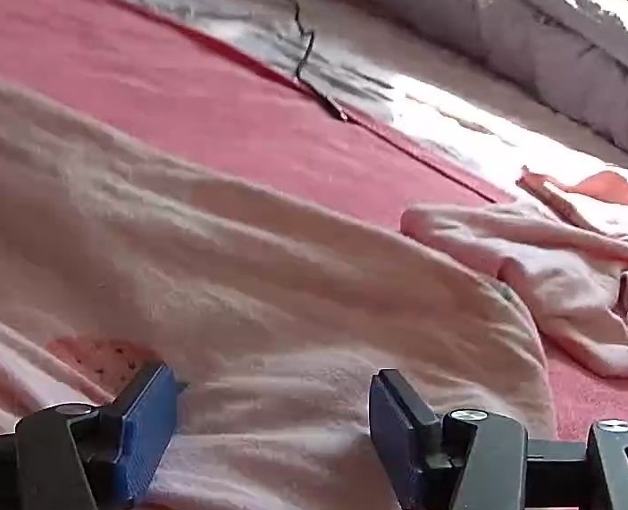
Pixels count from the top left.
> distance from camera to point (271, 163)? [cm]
That's 35.5 cm.
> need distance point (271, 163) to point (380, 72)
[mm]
About 386 mm, straight-line.
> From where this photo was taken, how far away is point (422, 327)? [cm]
Maybe 20.7 cm.
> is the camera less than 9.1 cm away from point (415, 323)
no
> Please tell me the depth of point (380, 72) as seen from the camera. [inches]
Its depth is about 27.5 in.
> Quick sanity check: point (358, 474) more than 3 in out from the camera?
yes
